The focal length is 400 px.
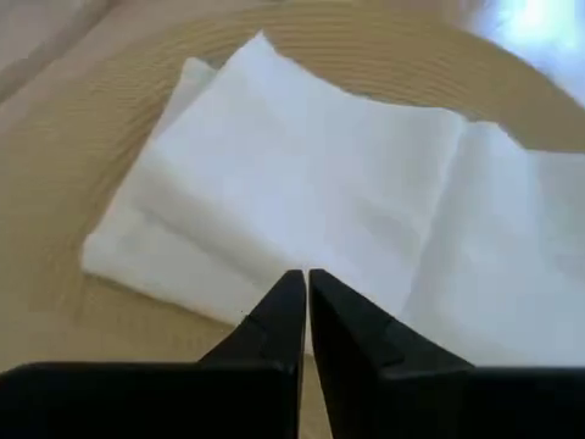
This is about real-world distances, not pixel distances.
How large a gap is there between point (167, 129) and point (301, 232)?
7.7cm

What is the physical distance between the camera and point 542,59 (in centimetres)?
26.4

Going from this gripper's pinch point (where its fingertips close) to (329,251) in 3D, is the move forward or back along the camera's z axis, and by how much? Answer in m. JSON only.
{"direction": "forward", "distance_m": 0.067}

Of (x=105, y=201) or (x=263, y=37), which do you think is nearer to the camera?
(x=105, y=201)

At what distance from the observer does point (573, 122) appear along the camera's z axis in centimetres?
24.1

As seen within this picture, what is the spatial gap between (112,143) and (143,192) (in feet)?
0.113

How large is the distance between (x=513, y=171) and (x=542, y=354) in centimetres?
9.2

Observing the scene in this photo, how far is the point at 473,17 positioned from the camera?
0.884ft

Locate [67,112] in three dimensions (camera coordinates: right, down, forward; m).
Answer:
(-0.109, -0.052, 0.183)

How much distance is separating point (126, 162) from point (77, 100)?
0.044 meters

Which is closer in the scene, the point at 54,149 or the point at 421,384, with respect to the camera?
the point at 421,384

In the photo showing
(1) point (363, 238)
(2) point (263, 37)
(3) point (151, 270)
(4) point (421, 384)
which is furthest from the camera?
(2) point (263, 37)

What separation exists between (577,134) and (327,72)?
0.149m

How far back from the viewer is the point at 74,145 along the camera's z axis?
17.6 cm

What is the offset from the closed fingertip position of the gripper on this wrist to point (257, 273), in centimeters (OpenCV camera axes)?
(-1.7, 0.3, 5.7)

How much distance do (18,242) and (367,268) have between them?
14.8 centimetres

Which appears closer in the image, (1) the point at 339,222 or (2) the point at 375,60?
(1) the point at 339,222

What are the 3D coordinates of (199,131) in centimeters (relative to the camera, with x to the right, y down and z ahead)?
(-4.4, -4.1, 18.1)

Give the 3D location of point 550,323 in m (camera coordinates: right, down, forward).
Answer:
(0.115, 0.047, 0.184)

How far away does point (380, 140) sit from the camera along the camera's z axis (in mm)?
211

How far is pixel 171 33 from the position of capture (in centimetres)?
21.7

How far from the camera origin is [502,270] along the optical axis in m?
0.188

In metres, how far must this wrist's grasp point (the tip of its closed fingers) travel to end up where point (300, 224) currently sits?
0.071

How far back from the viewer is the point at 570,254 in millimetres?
203

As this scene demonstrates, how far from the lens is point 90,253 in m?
0.156

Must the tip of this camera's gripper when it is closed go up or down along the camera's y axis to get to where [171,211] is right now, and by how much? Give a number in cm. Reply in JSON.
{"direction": "up", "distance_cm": 2.4}

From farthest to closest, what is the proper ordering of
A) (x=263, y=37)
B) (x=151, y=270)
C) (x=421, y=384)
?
(x=263, y=37), (x=151, y=270), (x=421, y=384)
